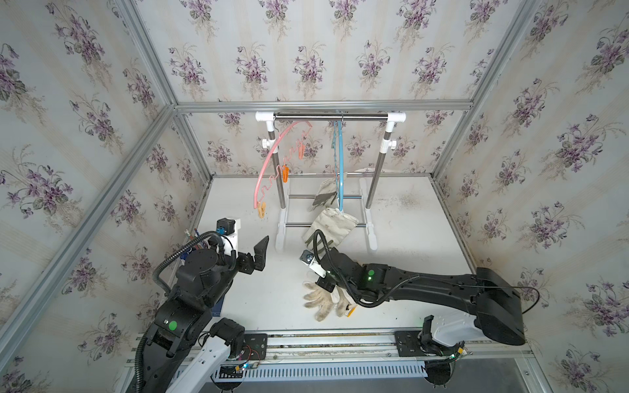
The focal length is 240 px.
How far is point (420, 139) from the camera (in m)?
1.140
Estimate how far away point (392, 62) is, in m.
0.879
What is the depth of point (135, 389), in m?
0.394
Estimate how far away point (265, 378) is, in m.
0.704
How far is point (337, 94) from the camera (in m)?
0.973
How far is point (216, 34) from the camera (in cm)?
79.6
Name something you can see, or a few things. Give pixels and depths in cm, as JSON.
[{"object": "white and steel drying rack", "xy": [269, 118], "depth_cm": 70.2}, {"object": "orange clothes peg", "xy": [285, 174], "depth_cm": 87.2}, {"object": "pink wavy hanger", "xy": [256, 185], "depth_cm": 72.5}, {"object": "pink clothes peg on pink hanger", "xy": [301, 148], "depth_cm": 92.6}, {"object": "aluminium base rail", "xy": [353, 344], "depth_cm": 76.5}]
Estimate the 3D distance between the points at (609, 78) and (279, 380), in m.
1.145
